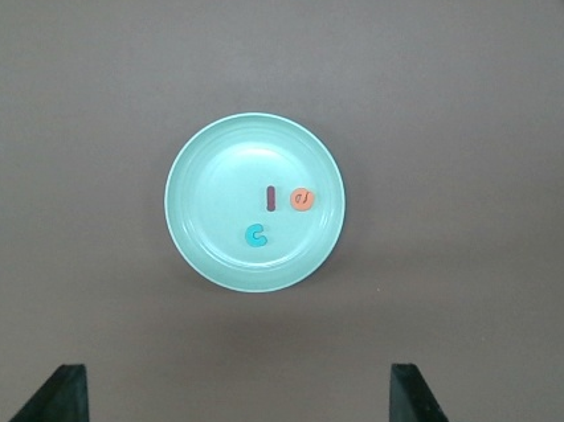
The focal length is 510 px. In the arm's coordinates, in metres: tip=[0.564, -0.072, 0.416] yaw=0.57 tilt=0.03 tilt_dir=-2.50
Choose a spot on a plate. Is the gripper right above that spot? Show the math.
Plate: at (256, 195)
Spot straight below the gripper: (276, 203)
Offset right in the image ≈ -0.023 m
Offset up in the image ≈ 0.011 m
Image right, in the arm's axes = (cos(yaw), sin(yaw)) = (cos(0.57), sin(0.57)) = (0.842, 0.540)
Image up, in the arm's axes = (-sin(yaw), cos(yaw)) = (-0.540, 0.842)
Move = offset right * image right + offset up * image up = -0.023 * (0.842, 0.540) + 0.011 * (-0.540, 0.842) = (-0.025, -0.003) m
New position = tip + move = (0.564, -0.072) + (-0.025, -0.003) = (0.539, -0.075) m
Distance to move = sqrt((-0.025)^2 + (-0.003)^2) = 0.025 m
Lined up (within 0.02 m)? 0.025 >= 0.02, so no
